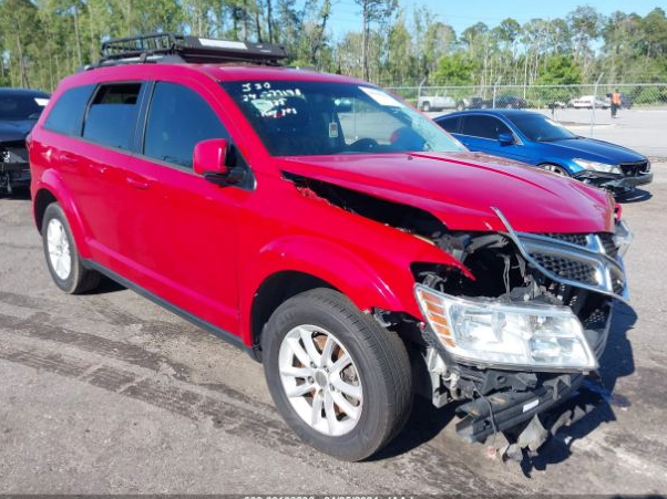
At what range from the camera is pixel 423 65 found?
7000 cm

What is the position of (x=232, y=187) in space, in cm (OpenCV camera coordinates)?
(-55, -34, 333)

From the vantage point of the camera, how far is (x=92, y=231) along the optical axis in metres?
4.75

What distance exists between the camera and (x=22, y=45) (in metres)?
57.3

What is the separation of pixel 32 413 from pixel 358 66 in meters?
60.1

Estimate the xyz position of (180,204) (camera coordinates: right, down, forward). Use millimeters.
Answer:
(-904, -268, 3644)

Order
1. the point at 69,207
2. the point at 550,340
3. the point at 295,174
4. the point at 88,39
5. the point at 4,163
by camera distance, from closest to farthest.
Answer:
the point at 550,340 < the point at 295,174 < the point at 69,207 < the point at 4,163 < the point at 88,39

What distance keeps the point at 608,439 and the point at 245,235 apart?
219 cm

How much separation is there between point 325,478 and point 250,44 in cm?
378

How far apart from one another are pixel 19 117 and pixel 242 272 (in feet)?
30.8

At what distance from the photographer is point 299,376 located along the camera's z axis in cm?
309

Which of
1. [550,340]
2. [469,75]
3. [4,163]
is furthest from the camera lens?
[469,75]

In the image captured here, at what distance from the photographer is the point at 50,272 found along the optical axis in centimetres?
573

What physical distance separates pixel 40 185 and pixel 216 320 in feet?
9.05

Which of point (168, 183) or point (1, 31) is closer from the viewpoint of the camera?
point (168, 183)

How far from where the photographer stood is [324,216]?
288 centimetres

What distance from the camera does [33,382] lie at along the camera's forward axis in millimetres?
3859

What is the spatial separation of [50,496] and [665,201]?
1010cm

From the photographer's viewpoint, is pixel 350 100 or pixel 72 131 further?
pixel 72 131

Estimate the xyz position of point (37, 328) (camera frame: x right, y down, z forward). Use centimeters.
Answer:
(-226, 60, 475)

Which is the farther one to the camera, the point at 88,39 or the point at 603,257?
the point at 88,39

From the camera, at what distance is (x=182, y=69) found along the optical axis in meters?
3.89

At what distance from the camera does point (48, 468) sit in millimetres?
2979
